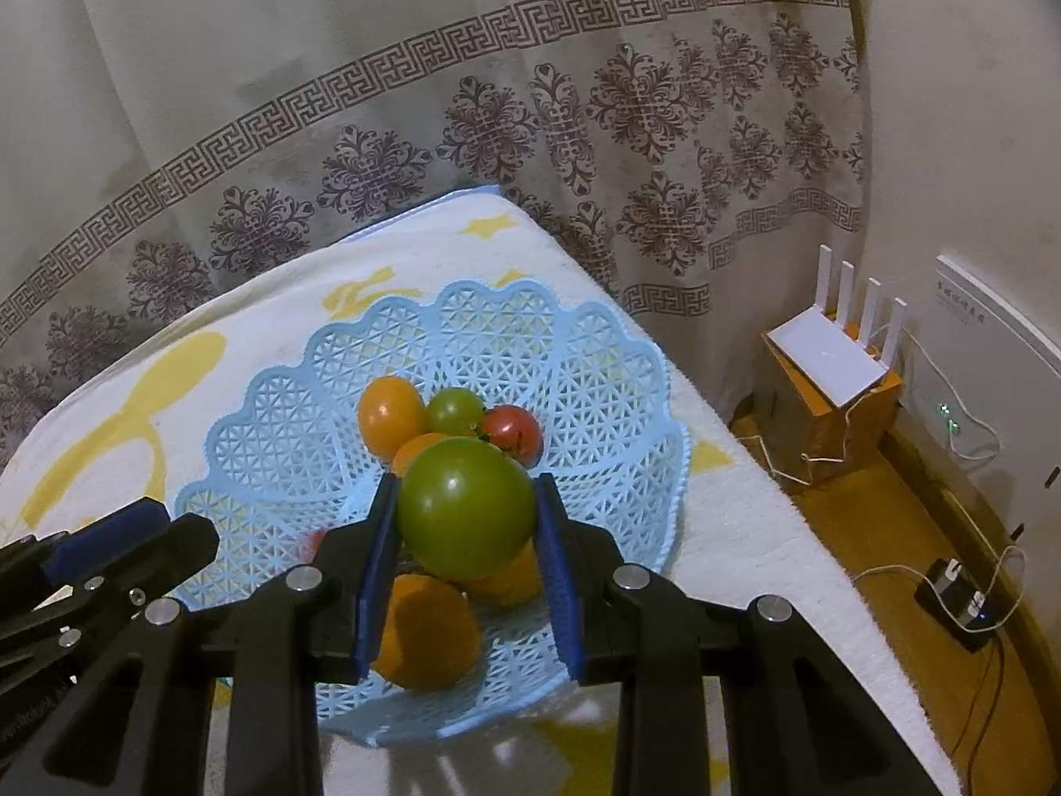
### If the photo were mistakenly rotated 180 degrees and then flipped left-to-right, which side of centre would the light blue lattice basket @ (293,468) be on, right or left?
left

### If this photo were rotated 90 degrees counterclockwise, would the light blue lattice basket @ (293,468) end up nearer the top or bottom?
bottom

